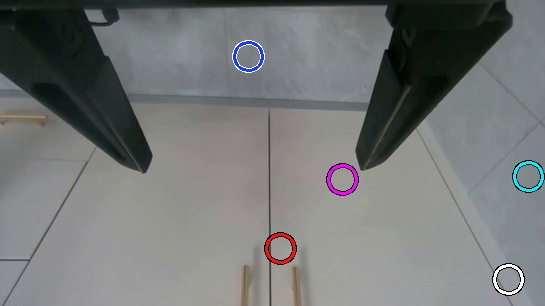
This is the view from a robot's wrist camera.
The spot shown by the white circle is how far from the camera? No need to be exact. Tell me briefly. Roughly 0.46 m from the viewpoint.
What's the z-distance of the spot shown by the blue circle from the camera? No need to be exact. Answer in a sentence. It's 0.80 m away.
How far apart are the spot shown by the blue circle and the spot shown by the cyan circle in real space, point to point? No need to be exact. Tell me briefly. Somewhere around 0.68 m.
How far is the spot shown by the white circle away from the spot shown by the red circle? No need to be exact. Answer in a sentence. That's roughly 0.39 m.
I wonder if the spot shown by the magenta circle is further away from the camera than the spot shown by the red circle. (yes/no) Yes
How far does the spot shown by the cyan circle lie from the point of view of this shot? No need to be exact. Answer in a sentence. Its depth is about 0.45 m.
